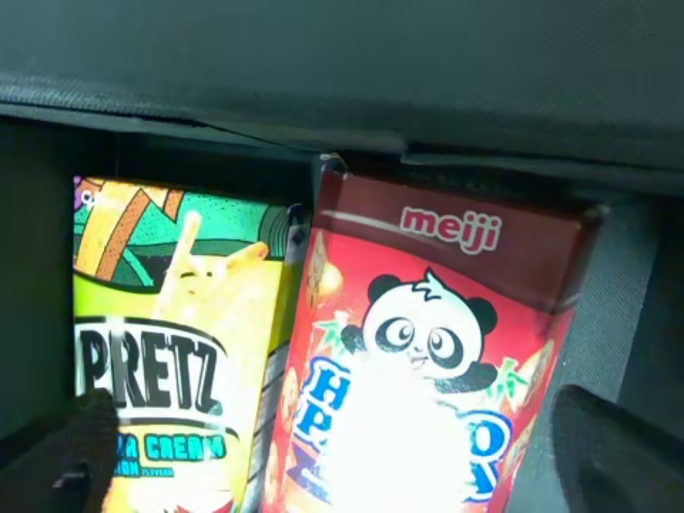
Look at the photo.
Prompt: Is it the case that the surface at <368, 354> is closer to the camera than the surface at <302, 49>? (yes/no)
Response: no

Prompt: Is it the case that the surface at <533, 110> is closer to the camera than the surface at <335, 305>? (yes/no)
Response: yes

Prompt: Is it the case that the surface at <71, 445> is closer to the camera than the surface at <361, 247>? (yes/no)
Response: yes

